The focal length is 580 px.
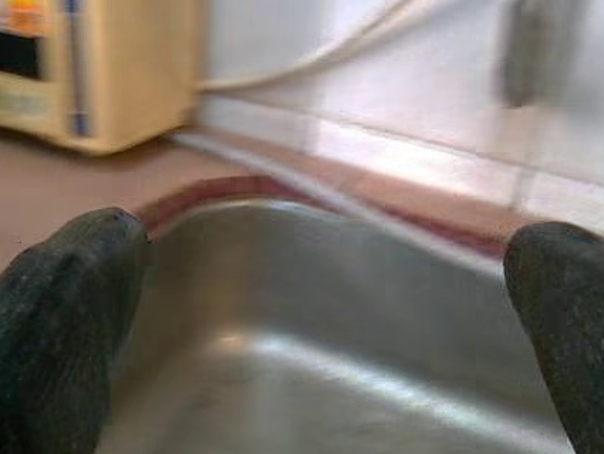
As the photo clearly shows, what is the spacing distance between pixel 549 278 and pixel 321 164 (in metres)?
0.437

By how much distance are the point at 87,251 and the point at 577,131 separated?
439 millimetres

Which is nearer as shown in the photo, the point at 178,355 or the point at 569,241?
the point at 569,241

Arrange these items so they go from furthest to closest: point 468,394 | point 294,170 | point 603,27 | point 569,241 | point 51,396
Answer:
point 294,170 → point 468,394 → point 603,27 → point 569,241 → point 51,396

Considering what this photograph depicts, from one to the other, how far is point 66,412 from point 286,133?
0.483 meters

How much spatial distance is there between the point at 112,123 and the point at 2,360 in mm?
387

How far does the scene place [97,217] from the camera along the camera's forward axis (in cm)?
9.3

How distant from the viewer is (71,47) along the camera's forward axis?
1.286 ft

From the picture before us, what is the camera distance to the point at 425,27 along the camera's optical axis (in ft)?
1.487

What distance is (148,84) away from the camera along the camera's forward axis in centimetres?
44.4

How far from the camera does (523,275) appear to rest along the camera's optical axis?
9.6 centimetres

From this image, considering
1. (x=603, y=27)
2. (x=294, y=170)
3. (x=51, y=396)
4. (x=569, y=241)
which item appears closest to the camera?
(x=51, y=396)

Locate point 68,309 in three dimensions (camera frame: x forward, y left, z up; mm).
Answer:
(71, 29, -10)

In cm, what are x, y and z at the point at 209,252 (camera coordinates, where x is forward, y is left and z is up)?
(45.4, 7.3, -1.9)

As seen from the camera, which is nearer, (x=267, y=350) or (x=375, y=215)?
(x=375, y=215)

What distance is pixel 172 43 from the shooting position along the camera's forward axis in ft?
1.509

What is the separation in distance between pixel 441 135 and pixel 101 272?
0.435 meters

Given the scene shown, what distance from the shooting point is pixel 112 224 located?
3.62 inches

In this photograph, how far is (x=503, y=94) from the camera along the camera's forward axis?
0.387m

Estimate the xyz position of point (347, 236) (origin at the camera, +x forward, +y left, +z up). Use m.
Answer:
(0.450, -0.036, -0.007)

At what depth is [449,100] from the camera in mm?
468

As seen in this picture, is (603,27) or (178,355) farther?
(178,355)

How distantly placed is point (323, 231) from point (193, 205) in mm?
103
